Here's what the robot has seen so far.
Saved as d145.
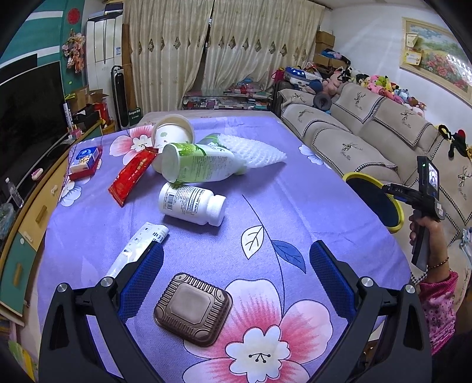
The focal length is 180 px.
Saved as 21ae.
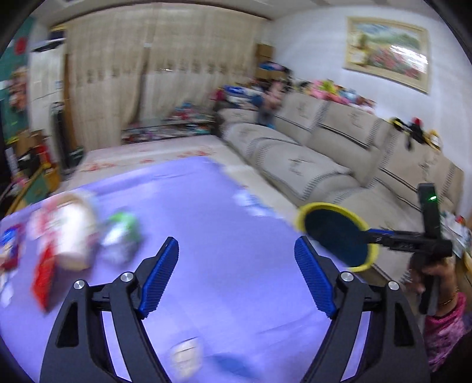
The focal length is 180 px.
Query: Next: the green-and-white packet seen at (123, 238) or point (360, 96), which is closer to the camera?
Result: The green-and-white packet seen at (123, 238).
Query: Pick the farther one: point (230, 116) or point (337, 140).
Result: Point (230, 116).
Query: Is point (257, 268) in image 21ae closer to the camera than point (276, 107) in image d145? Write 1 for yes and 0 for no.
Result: 1
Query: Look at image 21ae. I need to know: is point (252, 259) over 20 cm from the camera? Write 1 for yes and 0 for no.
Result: 1
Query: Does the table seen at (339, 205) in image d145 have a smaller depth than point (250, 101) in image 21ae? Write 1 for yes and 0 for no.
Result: 1
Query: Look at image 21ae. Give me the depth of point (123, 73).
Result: 169 cm.
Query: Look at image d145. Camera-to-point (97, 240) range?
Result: 20 cm.
